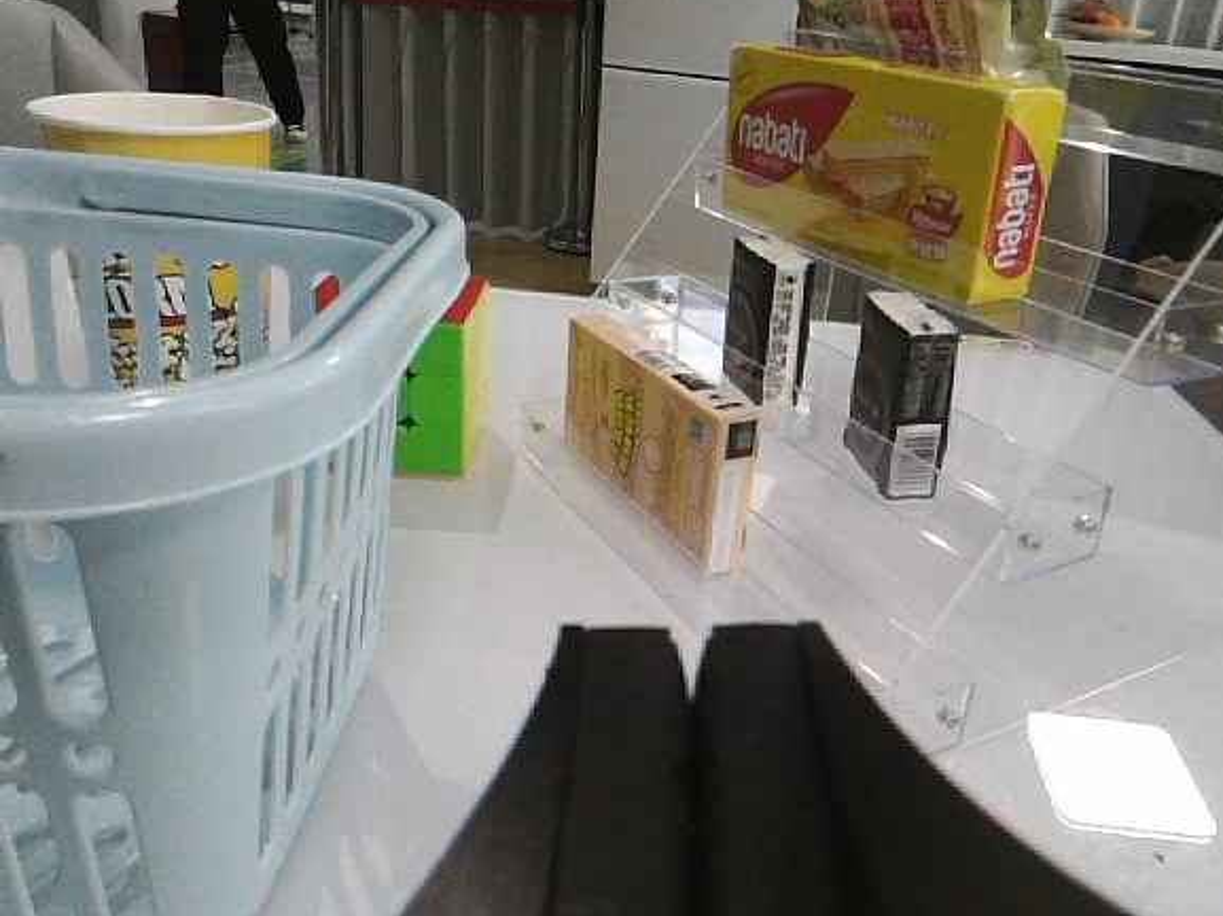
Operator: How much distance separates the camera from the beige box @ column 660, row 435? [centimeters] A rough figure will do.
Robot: 51
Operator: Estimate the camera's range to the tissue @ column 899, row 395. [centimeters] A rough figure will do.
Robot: 41
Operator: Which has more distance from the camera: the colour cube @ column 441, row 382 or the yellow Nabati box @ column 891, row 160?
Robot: colour cube
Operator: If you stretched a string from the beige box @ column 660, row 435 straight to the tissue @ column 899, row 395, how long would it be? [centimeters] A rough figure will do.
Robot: 14
